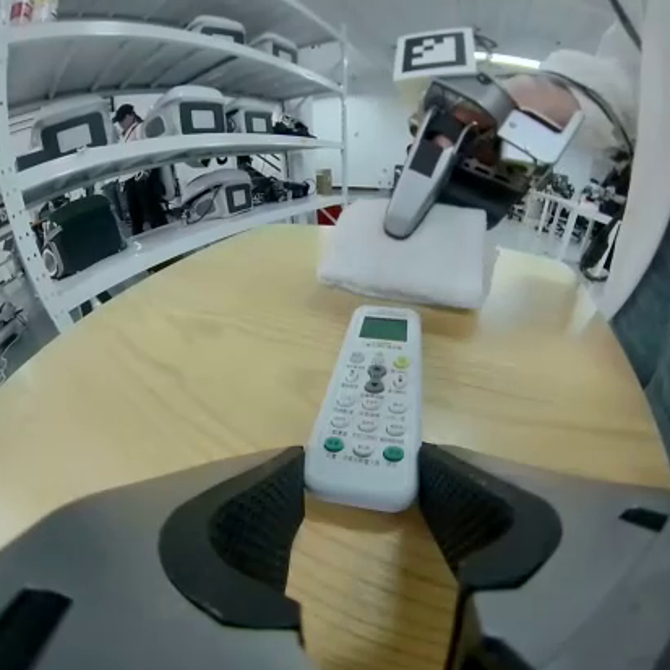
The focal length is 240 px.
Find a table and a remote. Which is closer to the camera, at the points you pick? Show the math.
Table: pixel (156, 356), depth ≈ 17.0 cm
Remote: pixel (367, 401), depth ≈ 10.6 cm
Depths: 10.6 < 17.0
Closer to the camera: remote
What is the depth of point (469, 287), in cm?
16.7
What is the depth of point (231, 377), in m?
0.153
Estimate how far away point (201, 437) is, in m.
0.117
